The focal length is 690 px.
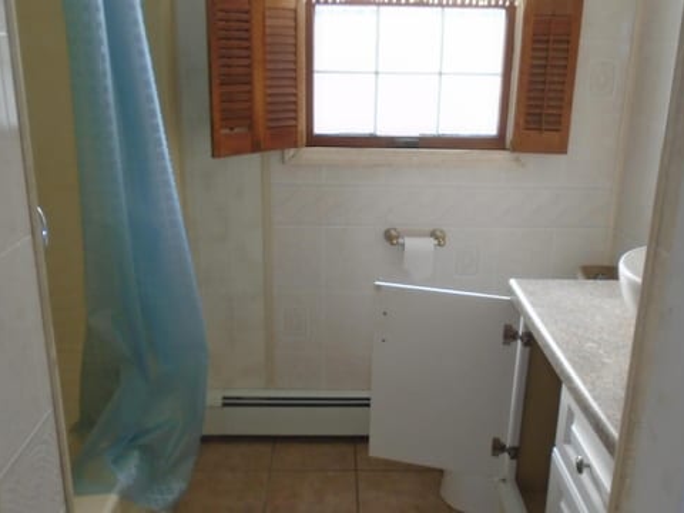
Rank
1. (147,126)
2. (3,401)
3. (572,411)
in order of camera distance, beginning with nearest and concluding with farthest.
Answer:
1. (3,401)
2. (572,411)
3. (147,126)

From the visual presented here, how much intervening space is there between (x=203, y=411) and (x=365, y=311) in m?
0.78

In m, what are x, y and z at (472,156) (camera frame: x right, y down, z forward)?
(0.46, -0.36, 2.45)

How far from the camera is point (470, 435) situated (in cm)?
209

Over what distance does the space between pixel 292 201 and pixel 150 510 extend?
1.11m

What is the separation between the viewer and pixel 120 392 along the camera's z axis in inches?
75.5

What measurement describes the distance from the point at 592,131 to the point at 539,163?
210 mm

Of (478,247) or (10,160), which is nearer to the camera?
(10,160)

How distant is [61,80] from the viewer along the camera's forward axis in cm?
209

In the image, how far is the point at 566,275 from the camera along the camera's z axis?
2.58 m

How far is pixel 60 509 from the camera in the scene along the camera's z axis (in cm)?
102

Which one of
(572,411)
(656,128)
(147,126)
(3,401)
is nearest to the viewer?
(3,401)

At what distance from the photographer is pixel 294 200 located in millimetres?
2492

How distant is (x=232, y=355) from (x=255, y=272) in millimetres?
350

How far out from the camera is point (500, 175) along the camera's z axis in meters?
2.47

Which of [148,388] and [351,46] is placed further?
[351,46]

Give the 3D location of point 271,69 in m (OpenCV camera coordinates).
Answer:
(-0.23, -0.62, 2.30)

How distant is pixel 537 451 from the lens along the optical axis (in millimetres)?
1938

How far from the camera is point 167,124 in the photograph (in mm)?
2285

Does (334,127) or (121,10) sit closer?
(121,10)

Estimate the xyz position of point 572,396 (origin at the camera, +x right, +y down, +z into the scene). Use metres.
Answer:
(0.48, 0.29, 1.42)

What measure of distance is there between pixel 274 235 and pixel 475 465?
1.05m

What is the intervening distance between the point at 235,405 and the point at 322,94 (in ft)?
3.98
